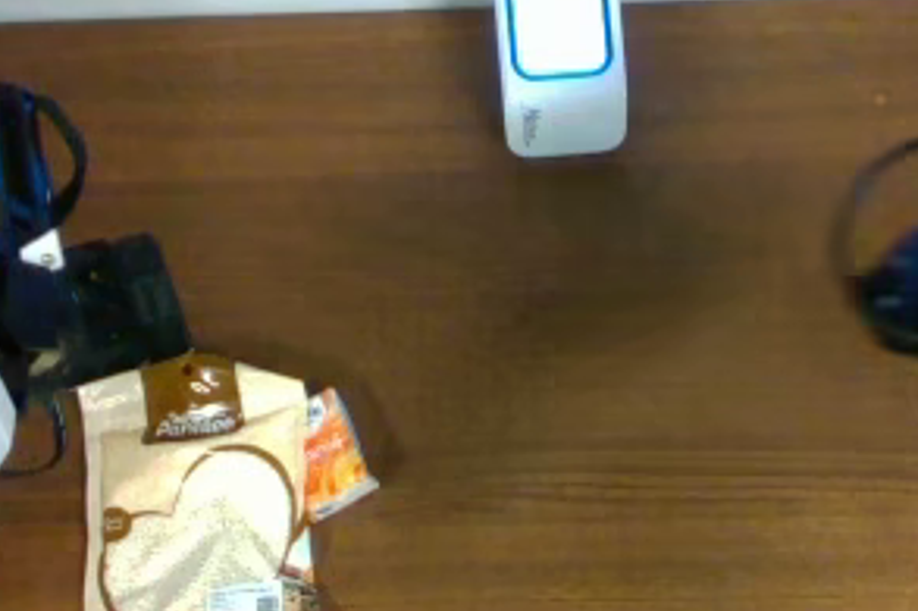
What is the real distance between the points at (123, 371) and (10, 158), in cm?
14.3
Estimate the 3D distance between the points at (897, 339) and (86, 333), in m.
0.40
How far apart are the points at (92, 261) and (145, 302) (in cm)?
3.6
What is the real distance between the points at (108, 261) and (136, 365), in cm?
5.3
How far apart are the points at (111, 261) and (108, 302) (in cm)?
2.0
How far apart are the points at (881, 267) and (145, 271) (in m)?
0.39
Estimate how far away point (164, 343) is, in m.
0.74
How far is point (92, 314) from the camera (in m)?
0.72
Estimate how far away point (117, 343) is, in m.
0.72
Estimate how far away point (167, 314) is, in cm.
74.2
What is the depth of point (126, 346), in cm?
72.0
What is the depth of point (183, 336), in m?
0.74
